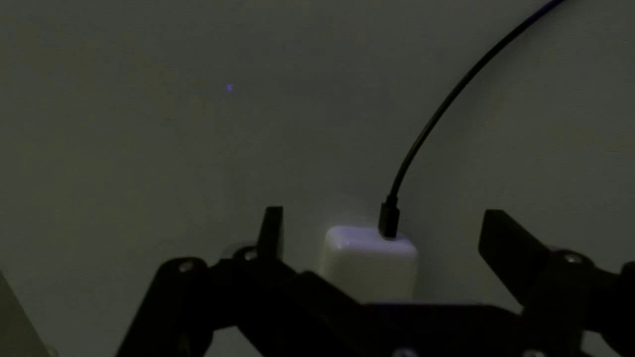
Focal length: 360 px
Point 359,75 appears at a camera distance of 18 cm.
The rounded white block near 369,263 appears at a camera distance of 17 cm.
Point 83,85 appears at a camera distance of 17 cm.
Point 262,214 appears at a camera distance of 19 cm.
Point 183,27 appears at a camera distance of 17 cm.
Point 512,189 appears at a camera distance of 20 cm.
